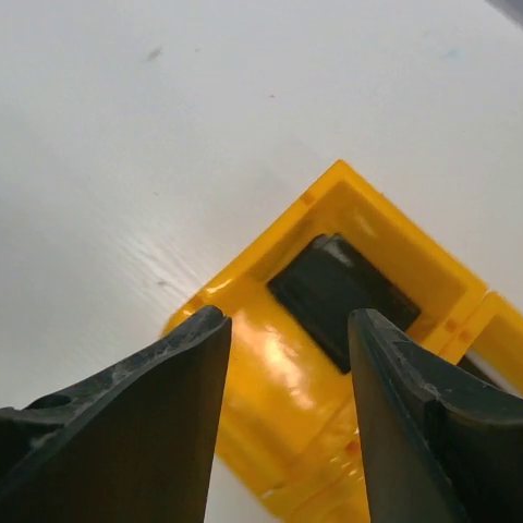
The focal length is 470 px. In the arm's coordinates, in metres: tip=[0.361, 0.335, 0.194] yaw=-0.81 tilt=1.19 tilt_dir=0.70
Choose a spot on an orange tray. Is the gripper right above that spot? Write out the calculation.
Orange tray: at (274, 376)
Where the gripper would land: (249, 367)
Gap right in the picture: about 0.017 m
Gap up in the picture: about -0.005 m
Picture right, in the arm's axes = (cos(yaw), sin(yaw)) = (cos(-0.81), sin(-0.81)) = (0.689, -0.724)
Picture up, in the arm's axes = (-sin(yaw), cos(yaw)) = (0.724, 0.689)
Move = gap right * picture right + gap up * picture up = 0.017 * (0.689, -0.724) + (-0.005) * (0.724, 0.689) = (0.008, -0.016) m
Goal = tip + move = (0.361, 0.335) + (0.008, -0.016) = (0.369, 0.319) m
Distance to move = sqrt(0.008^2 + (-0.016)^2) = 0.018 m
Lined up (within 0.02 m)? 0.018 < 0.02, so yes
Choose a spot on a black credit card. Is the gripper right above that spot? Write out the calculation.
Black credit card: at (340, 288)
Where the gripper would land: (249, 367)
Gap right in the picture: about 0.062 m
Gap up in the picture: about 0.056 m
Picture right, in the arm's axes = (cos(yaw), sin(yaw)) = (cos(-0.81), sin(-0.81)) = (0.689, -0.724)
Picture up, in the arm's axes = (-sin(yaw), cos(yaw)) = (0.724, 0.689)
Move = gap right * picture right + gap up * picture up = 0.062 * (0.689, -0.724) + 0.056 * (0.724, 0.689) = (0.083, -0.006) m
Goal = tip + move = (0.361, 0.335) + (0.083, -0.006) = (0.444, 0.329) m
Distance to move = sqrt(0.083^2 + (-0.006)^2) = 0.083 m
Lined up (within 0.02 m)? 0.083 >= 0.02, so no
